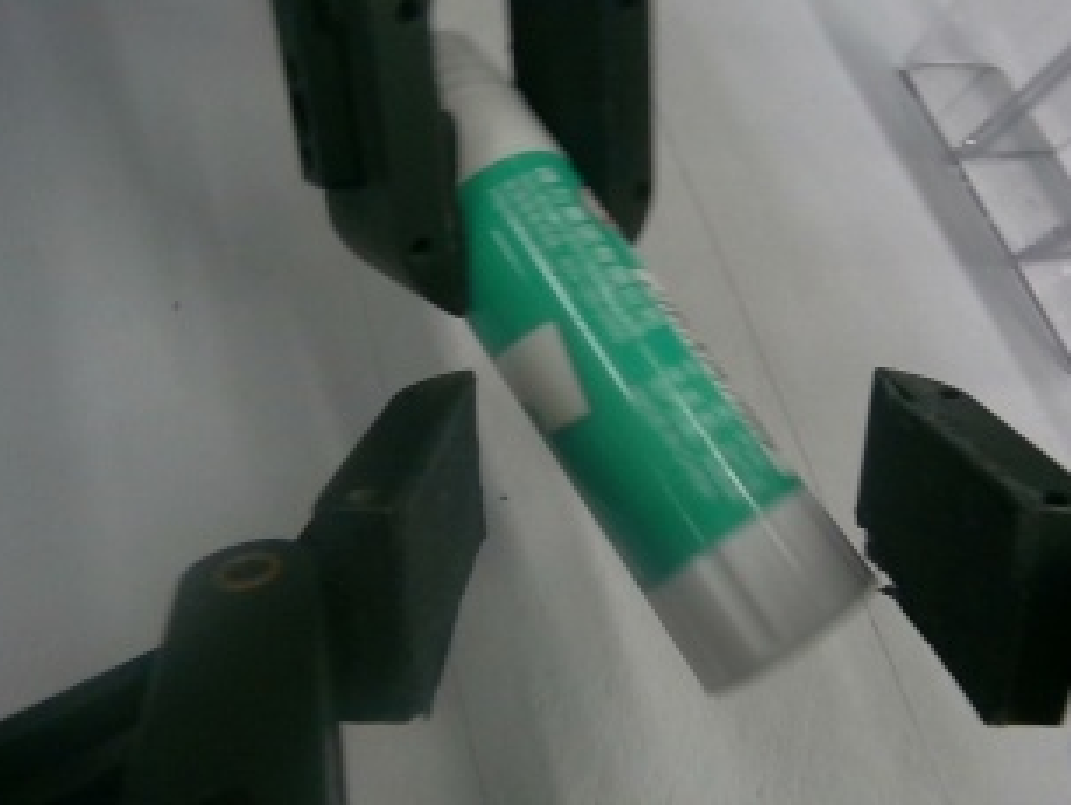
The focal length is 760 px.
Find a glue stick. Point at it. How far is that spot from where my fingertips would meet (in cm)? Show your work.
Where the fingertips would meet: pixel (664, 428), depth ≈ 11.2 cm
Glue stick: pixel (747, 568), depth ≈ 8.6 cm
Forward = object depth - fingertip depth = 8.6 - 11.2 = -2.6 cm
Right of the fingertips ≈ 0.7 cm
Down from the fingertips ≈ 1.4 cm
Straight-line distance = sqrt(forward^2 + right^2 + down^2) = sqrt((-2.6)^2 + 0.7^2 + 1.4^2) = 3.0 cm
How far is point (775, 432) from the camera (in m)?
0.181
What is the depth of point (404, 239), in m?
0.094
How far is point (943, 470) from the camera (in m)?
0.080
